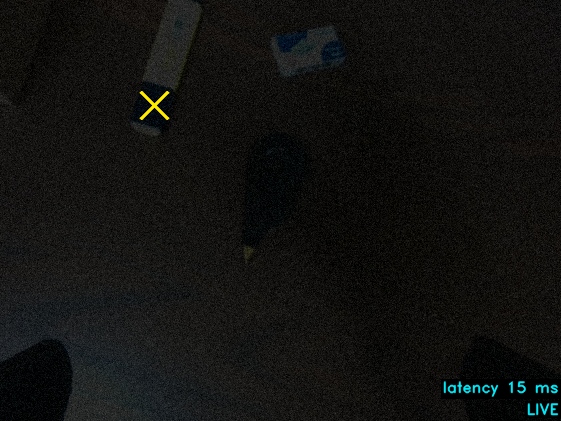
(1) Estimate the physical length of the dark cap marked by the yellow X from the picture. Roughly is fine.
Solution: 4 centimeters
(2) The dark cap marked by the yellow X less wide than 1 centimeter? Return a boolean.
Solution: False
